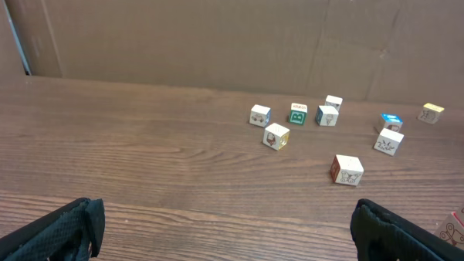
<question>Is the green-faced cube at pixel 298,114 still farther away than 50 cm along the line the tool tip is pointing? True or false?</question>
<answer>False.</answer>
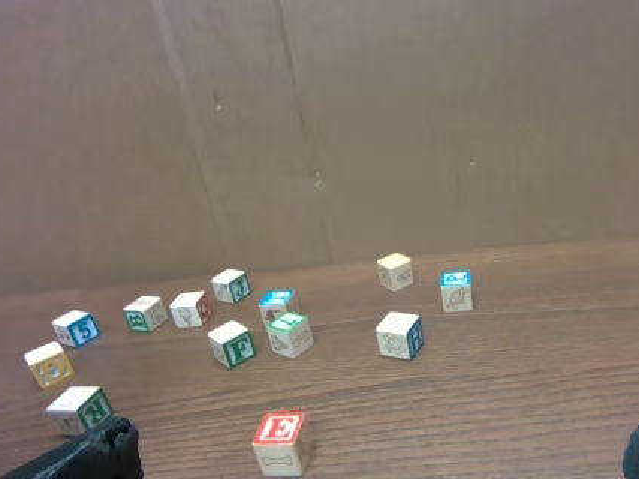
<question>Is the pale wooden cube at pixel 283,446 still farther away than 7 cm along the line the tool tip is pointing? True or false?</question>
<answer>True.</answer>
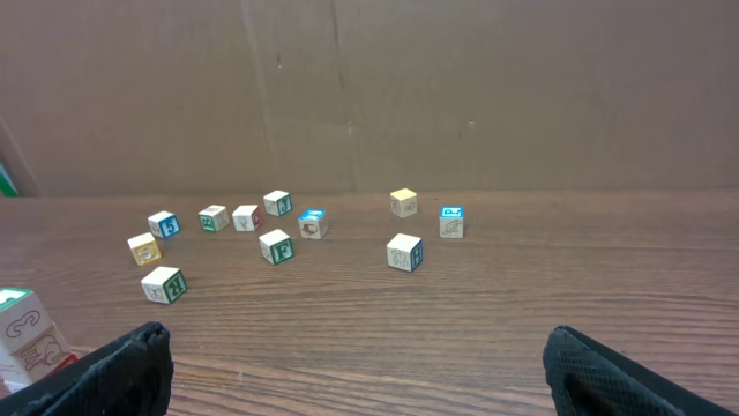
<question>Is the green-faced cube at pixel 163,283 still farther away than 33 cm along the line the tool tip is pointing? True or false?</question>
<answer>False.</answer>
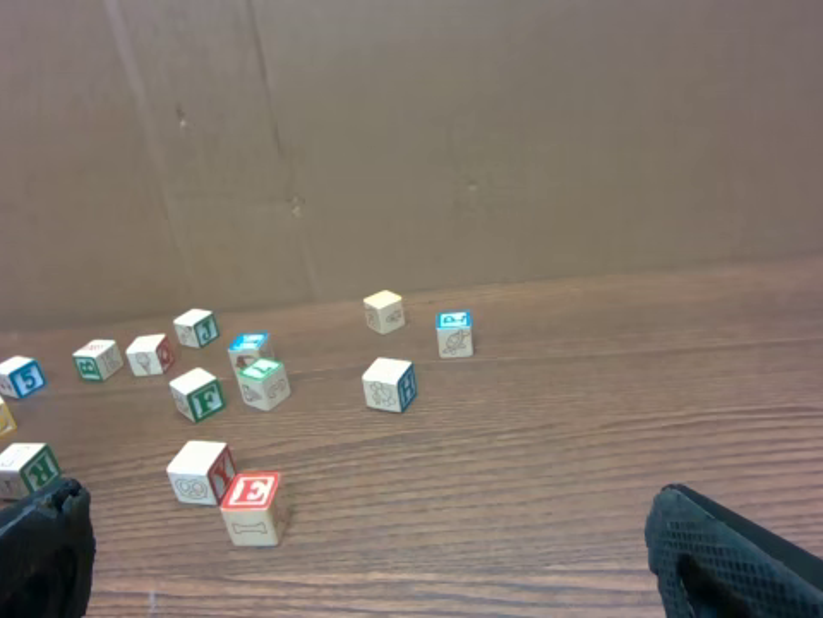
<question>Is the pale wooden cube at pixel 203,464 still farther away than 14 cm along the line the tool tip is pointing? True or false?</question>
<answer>True.</answer>
